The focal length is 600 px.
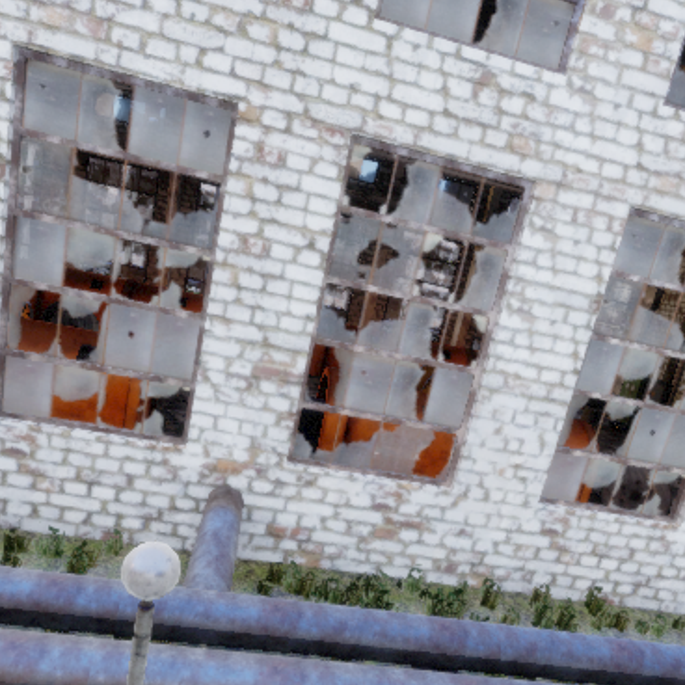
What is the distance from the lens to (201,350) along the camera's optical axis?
9203 millimetres

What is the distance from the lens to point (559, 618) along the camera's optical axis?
9.45 m

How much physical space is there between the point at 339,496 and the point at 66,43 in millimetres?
7494

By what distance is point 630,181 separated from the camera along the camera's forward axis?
9.43m

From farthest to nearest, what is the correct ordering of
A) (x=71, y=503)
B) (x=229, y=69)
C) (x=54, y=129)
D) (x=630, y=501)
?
(x=54, y=129)
(x=630, y=501)
(x=71, y=503)
(x=229, y=69)

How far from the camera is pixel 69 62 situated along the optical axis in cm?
859

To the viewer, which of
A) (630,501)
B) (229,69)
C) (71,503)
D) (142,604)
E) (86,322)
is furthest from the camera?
(86,322)

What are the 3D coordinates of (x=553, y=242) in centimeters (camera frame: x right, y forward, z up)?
(333, 947, 150)

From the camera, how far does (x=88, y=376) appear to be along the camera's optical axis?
12.0 meters

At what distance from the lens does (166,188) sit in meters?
26.3

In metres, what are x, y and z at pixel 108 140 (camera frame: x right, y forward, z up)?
(-9.14, 24.87, 7.73)

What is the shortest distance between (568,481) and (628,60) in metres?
8.49

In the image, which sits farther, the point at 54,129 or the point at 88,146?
the point at 54,129

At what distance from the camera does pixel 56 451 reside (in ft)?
30.2

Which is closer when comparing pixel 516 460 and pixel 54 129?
pixel 516 460

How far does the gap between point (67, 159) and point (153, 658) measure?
24.4 metres

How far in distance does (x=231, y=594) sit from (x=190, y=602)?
1.54 feet

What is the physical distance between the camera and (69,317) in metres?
19.7

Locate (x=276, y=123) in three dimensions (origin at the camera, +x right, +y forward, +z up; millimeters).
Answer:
(-907, 8817, 2996)

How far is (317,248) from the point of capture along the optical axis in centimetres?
913

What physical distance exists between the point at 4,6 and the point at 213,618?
8.06 meters

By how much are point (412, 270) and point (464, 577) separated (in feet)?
126
